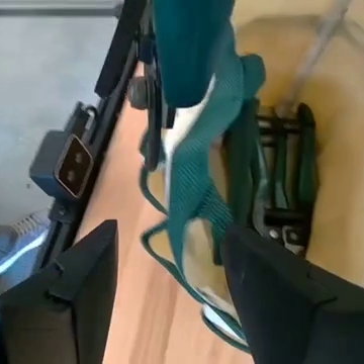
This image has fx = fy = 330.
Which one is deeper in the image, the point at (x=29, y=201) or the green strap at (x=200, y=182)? point at (x=29, y=201)
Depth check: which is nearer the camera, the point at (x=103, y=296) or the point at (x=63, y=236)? point at (x=103, y=296)
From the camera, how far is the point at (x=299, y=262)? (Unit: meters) 0.079
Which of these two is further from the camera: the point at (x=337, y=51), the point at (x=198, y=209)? point at (x=337, y=51)
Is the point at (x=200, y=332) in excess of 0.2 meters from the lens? Yes.
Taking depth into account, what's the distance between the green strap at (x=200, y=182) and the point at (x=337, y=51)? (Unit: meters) 0.158
